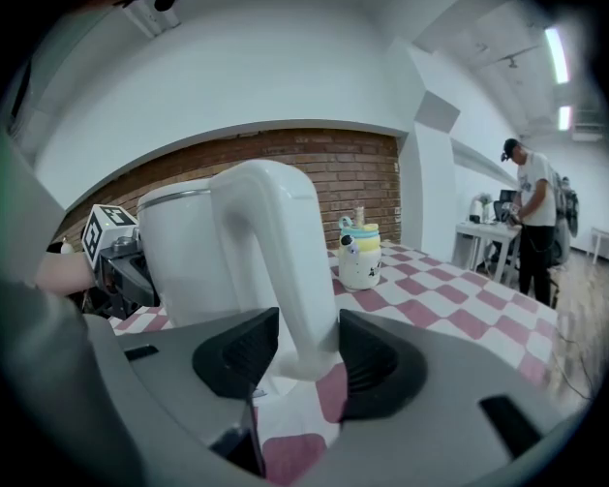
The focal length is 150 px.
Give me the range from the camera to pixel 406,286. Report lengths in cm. Approx. 34.2 centimeters
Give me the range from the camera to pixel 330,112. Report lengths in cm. Approx. 59.9 centimeters
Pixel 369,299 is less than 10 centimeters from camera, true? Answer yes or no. No
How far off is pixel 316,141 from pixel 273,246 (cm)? Approx. 90.0 centimeters
